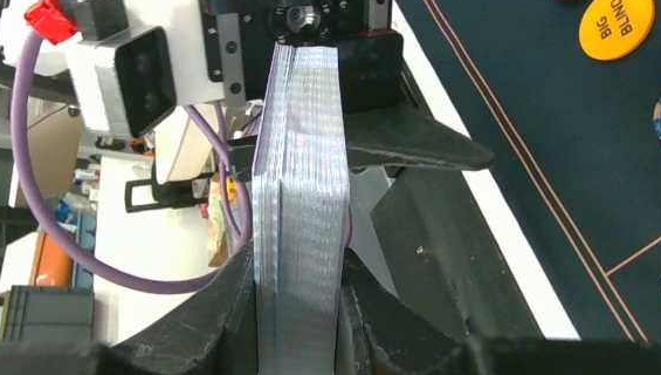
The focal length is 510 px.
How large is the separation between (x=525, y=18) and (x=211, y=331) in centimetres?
40.2

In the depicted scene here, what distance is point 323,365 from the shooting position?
0.119 metres

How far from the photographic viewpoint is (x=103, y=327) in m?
2.180

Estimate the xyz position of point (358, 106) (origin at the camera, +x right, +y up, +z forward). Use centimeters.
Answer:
(1.5, 4.3, 27.1)

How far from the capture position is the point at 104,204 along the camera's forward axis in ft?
8.404

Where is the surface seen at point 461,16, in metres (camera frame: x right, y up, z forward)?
(0.121, 0.158, 0.476)

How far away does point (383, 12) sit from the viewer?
10.24 inches

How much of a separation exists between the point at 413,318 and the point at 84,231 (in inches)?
114.96

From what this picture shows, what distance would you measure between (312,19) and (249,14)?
33 millimetres

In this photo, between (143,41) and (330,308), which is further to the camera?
(143,41)

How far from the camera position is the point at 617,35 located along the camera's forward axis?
33.3 centimetres

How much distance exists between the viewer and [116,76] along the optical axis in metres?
0.198

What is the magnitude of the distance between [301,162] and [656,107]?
26.4cm

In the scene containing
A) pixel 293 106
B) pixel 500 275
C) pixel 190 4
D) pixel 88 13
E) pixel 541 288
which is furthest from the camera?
pixel 500 275

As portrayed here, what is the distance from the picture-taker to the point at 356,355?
84 mm

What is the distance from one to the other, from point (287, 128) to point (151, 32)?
0.136 meters

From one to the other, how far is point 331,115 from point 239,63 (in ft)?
0.435

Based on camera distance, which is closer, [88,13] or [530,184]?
[88,13]

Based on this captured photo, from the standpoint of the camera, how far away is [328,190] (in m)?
0.098

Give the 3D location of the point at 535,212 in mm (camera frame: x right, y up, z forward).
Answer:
(150, -18, 379)

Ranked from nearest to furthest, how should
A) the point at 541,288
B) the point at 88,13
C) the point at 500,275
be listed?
the point at 88,13
the point at 541,288
the point at 500,275

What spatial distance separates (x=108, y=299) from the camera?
7.463 feet
